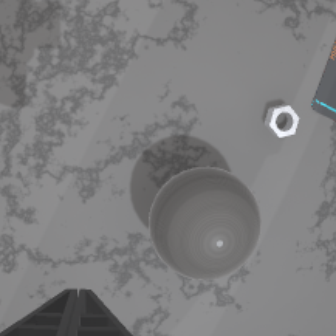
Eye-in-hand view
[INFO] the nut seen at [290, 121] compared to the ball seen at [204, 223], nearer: The ball.
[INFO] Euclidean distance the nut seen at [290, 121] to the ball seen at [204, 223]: 8.8 cm.
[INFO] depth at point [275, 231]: 26.4 cm.
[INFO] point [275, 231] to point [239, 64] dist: 10.0 cm.
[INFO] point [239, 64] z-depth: 24.1 cm.
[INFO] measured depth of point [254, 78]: 24.4 cm.
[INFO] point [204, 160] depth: 24.8 cm.
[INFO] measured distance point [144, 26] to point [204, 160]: 7.9 cm.
